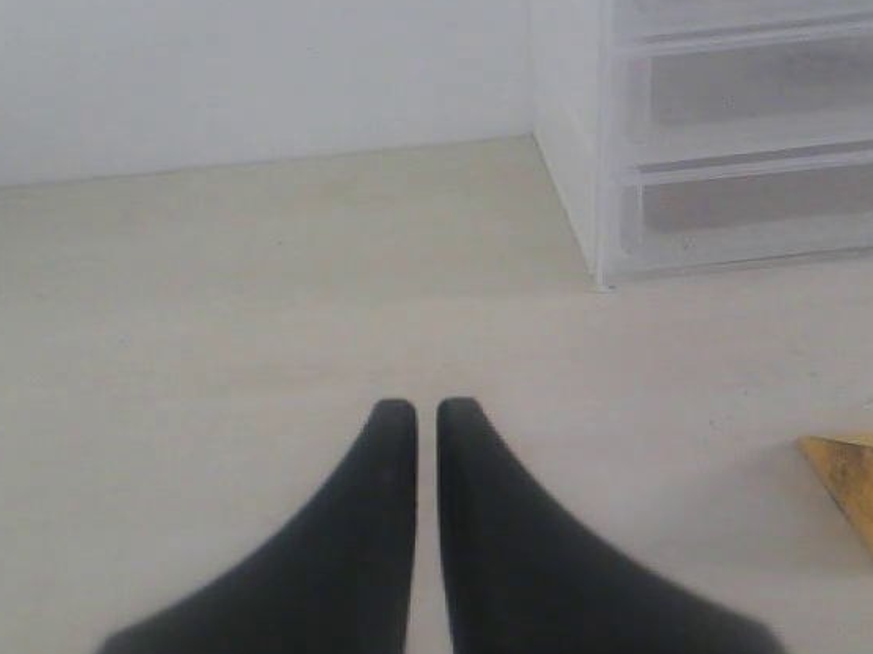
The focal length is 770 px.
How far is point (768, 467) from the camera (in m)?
0.347
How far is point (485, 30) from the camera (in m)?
0.623
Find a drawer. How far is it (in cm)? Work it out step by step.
Pixel: (710, 101)
Opposite edges: (776, 42), (786, 146)
Apparent span = sqrt((786 - 776)**2 + (146 - 42)**2) = 104 px
Real span ~ 5.9 cm
Depth = focal length * real span / apparent span = 770 * 5.9 / 104 = 43.7 cm
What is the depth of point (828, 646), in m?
0.276
